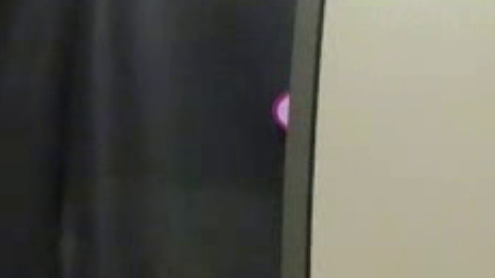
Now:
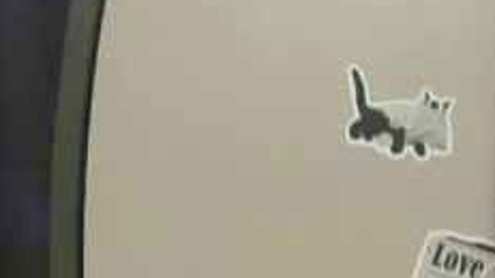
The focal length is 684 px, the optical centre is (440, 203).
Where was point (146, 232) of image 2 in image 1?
[365, 195]
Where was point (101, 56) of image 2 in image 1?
[323, 58]
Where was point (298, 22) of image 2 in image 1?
[480, 31]
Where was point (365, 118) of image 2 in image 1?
out of view
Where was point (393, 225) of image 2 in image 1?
out of view
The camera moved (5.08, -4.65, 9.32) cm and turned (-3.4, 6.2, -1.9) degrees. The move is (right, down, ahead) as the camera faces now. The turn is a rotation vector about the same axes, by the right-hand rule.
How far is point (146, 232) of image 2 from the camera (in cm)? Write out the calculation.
Same point in image 1: (365, 195)
Lens distortion: too large to triangulate
Depth ≈ 30.2 cm
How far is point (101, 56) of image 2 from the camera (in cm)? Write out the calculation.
Same point in image 1: (323, 58)
Lens distortion: too large to triangulate
Depth ≈ 29.0 cm
